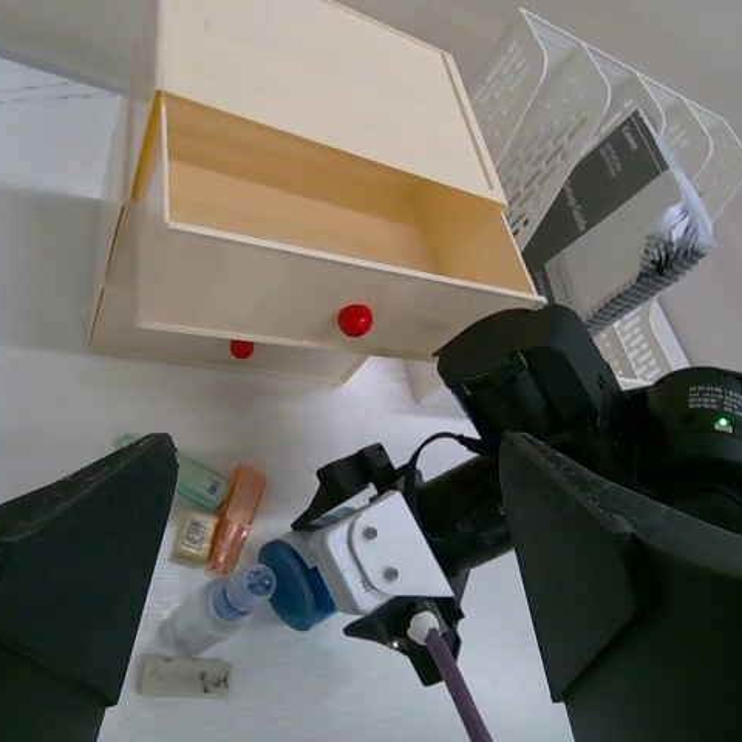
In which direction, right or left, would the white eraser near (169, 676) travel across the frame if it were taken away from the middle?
left
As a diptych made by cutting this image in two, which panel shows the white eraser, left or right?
left
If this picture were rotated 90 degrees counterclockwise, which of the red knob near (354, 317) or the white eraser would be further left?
the red knob
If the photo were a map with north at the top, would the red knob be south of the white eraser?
no
